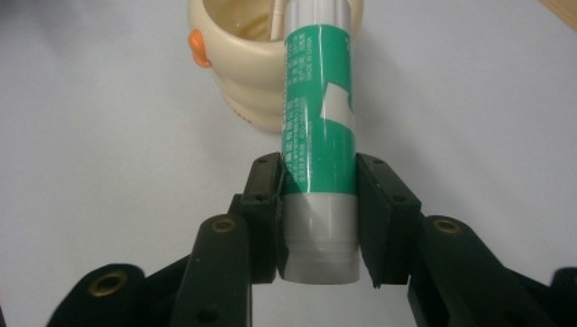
What's the camera depth reading for the point at (128, 128) in centimetres?
Answer:
25.2
What's the range from the camera to the holder near (263, 61) in centimetres?
Answer:
15.4
Which of the glue stick near (320, 130) and the point at (163, 32) is at the greater distance from the camera?
Answer:
point at (163, 32)
Distance from camera to the point at (63, 108): does it exceed 20cm?
Answer:
Yep
Depth-wise, which is further back, the point at (64, 131) or the point at (566, 165)?
Answer:
point at (64, 131)
